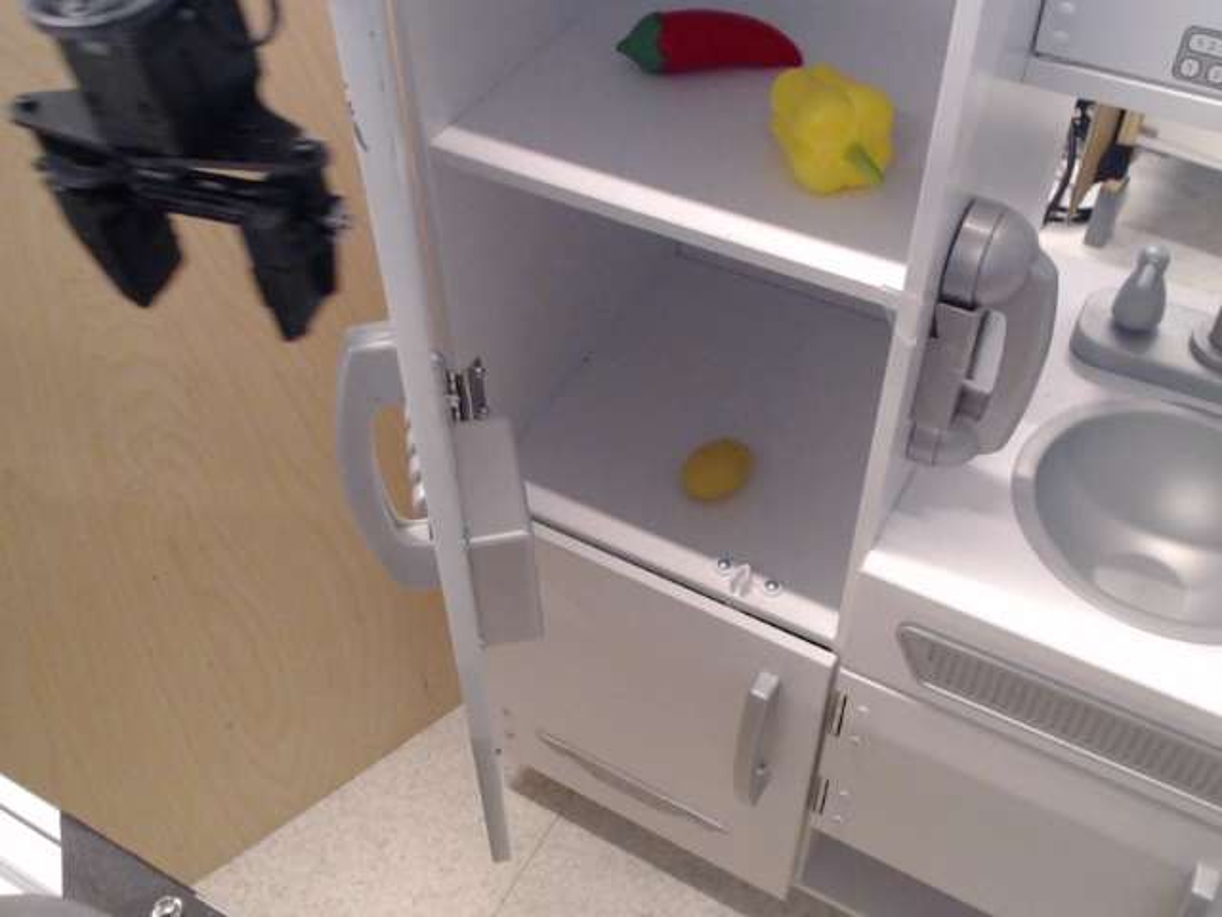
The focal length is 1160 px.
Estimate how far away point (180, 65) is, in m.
0.31
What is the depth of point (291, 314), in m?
0.36
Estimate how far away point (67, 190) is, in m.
0.34
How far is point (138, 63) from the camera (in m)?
0.30
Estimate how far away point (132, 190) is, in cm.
35.0
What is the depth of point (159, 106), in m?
0.31
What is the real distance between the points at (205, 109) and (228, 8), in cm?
2.9
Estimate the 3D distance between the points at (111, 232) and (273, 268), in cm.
6.0
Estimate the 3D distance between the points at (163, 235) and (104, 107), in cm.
7.2
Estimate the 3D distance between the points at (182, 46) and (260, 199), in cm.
4.4
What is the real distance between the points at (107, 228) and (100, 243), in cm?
0.6
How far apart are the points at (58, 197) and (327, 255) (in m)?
0.08
